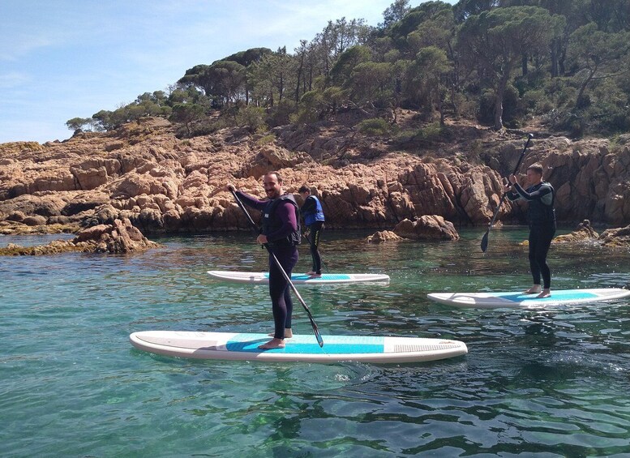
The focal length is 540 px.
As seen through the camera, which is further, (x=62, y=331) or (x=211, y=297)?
(x=211, y=297)

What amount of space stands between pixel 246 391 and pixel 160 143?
48281 mm

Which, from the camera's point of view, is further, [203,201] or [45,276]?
[203,201]

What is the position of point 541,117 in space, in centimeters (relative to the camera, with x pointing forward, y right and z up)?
(4753, 2008, 986)

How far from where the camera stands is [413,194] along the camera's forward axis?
3406 cm

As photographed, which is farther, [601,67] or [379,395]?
[601,67]

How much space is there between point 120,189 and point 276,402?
34931 mm

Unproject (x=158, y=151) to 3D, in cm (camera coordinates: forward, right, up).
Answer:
(4441, -1298, 639)

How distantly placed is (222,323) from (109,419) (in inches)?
151

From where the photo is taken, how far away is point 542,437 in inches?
174

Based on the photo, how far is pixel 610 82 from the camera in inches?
1811

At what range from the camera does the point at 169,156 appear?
145 feet

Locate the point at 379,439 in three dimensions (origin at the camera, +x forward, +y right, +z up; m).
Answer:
(4.43, 0.53, -1.74)

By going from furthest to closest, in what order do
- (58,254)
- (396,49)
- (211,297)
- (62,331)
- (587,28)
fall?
(396,49), (587,28), (58,254), (211,297), (62,331)

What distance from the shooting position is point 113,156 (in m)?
44.8

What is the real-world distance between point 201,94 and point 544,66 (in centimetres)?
4578

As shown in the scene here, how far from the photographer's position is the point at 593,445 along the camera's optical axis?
4.26 meters

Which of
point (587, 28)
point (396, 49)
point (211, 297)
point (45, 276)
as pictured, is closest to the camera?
point (211, 297)

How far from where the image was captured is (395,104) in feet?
170

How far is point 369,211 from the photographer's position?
109 ft

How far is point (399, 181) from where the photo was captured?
114 ft

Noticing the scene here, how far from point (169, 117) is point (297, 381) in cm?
6356

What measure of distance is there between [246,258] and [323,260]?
2.79 m
